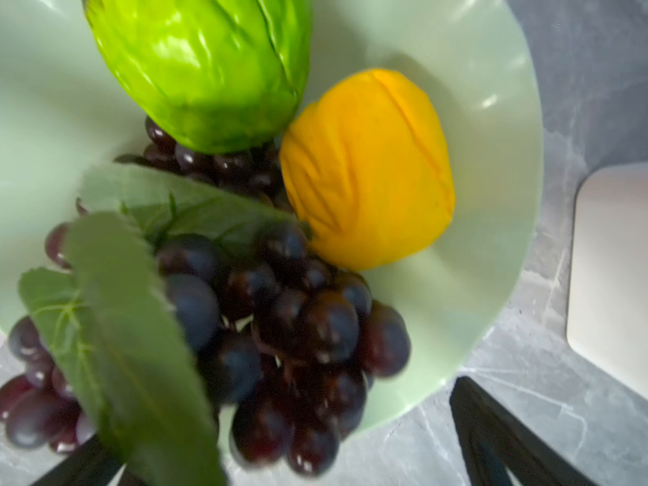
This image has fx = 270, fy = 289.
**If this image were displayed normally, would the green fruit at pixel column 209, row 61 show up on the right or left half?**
left

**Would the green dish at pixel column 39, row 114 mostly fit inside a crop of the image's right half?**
no

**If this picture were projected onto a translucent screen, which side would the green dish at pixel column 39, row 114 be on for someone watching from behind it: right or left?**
right

